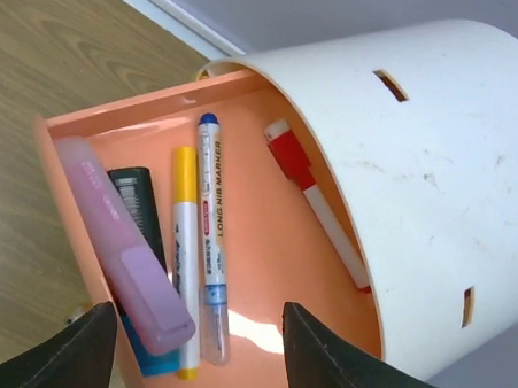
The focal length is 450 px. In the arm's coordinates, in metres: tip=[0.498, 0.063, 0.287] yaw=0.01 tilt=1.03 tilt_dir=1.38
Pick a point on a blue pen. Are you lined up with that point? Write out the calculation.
Blue pen: at (215, 351)
Where the gripper would land, going straight down: (169, 312)
Error right in the image: about 0.034 m
Error up in the image: about -0.021 m
Image right, in the arm's axes = (cos(yaw), sin(yaw)) = (cos(0.01), sin(0.01)) = (1.000, 0.010)
Image up, in the arm's axes = (-sin(yaw), cos(yaw)) = (-0.010, 1.000)
Move = error right * image right + error up * image up = 0.034 * (1.000, 0.010) + (-0.021) * (-0.010, 1.000) = (0.034, -0.021) m
New position = tip + move = (0.498, 0.063) + (0.034, -0.021) = (0.532, 0.042) m
Distance to move = sqrt(0.034^2 + (-0.021)^2) = 0.040 m
Lined up (within 0.02 m)? 0.040 >= 0.02, so no
